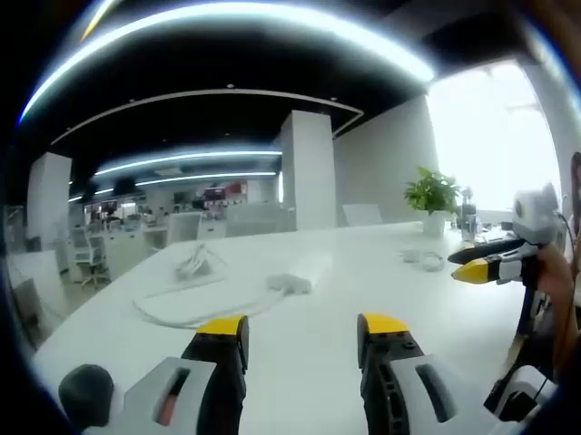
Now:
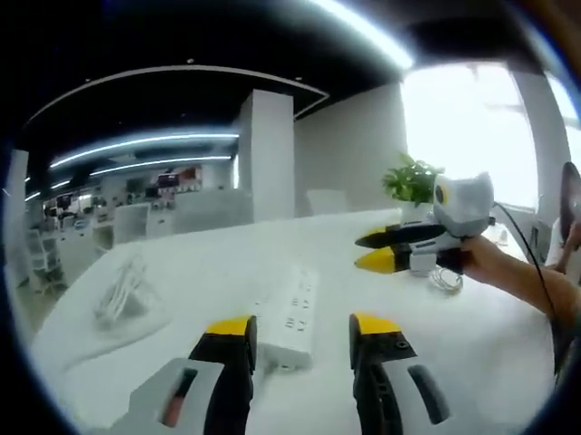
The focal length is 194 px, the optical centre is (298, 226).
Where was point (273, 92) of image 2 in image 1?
[311, 113]
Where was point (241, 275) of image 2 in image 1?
[280, 256]
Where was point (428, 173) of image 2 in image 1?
[443, 183]
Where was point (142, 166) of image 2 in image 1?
[188, 179]
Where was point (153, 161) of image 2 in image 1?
[199, 176]
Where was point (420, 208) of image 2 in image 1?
[434, 216]
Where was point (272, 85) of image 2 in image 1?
[310, 106]
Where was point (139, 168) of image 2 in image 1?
[185, 181]
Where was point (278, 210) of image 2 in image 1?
[320, 224]
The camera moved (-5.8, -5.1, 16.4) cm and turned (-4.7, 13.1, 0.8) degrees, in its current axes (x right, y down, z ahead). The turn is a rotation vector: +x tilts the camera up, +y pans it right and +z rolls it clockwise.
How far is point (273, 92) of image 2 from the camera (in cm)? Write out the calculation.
In image 1: (311, 113)
Lens distortion: too large to triangulate
Estimated depth ≈ 231.2 cm
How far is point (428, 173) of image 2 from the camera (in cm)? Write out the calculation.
In image 1: (443, 183)
Lens distortion: too large to triangulate
Estimated depth ≈ 69.7 cm
